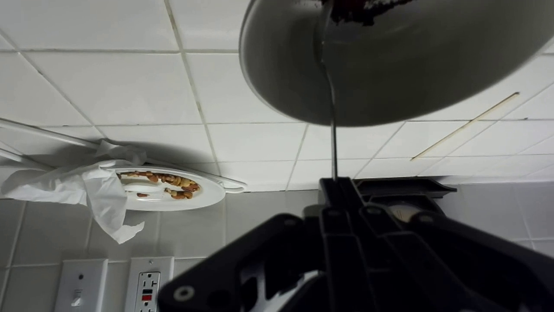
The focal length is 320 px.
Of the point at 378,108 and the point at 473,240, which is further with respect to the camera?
the point at 378,108

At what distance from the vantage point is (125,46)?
0.758ft

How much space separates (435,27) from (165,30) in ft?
0.583

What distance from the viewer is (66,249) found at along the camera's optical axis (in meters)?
0.529

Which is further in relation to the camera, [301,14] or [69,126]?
[69,126]

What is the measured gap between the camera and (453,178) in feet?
1.873

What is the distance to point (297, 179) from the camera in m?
0.539

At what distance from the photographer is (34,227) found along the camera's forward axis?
538mm

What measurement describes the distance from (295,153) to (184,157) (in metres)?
0.150

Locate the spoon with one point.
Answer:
(333, 130)

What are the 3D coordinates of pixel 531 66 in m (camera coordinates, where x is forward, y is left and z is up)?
(0.272, -0.215, 0.079)

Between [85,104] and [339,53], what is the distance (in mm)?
238

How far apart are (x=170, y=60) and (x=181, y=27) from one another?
0.128 feet

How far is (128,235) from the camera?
0.408 meters

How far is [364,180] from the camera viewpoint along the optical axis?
0.552m

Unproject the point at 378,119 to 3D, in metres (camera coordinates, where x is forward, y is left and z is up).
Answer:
(0.218, -0.068, 0.027)

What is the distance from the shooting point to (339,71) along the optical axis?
0.228 meters

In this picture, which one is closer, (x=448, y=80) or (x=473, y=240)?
(x=473, y=240)
